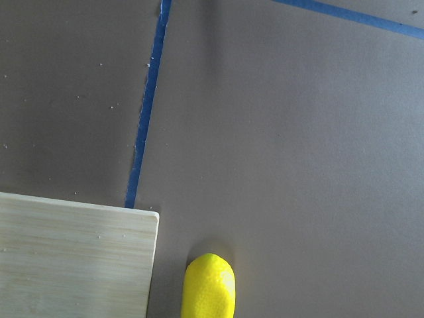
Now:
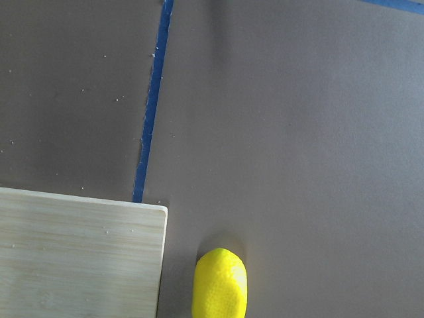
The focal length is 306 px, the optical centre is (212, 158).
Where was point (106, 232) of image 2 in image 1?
[98, 237]
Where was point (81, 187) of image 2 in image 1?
[74, 192]
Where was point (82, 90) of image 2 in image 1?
[77, 97]
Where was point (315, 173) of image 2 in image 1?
[302, 182]
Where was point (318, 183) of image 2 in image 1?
[304, 191]
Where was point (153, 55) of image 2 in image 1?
[148, 65]
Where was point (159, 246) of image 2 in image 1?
[150, 251]
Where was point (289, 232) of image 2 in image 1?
[276, 238]
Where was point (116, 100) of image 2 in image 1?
[110, 107]
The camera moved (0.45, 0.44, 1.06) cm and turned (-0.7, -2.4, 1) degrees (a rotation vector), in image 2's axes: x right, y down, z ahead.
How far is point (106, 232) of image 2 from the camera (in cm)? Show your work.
Same point in image 1: (98, 237)
Lens distortion: small
With the camera's turn undone = (98, 237) rotated by (0.7, 2.4, -1) degrees = (114, 234)
Parallax in x = 114 - 106 = 8 px, too small to triangulate
Depth by eye ≈ 30.8 cm
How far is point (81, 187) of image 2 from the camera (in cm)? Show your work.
Same point in image 1: (74, 192)
Lens distortion: small
With the camera's turn undone = (74, 192) rotated by (0.7, 2.4, -1) degrees = (90, 190)
Parallax in x = 90 - 81 = 9 px, too small to triangulate
Depth by eye ≈ 31.3 cm
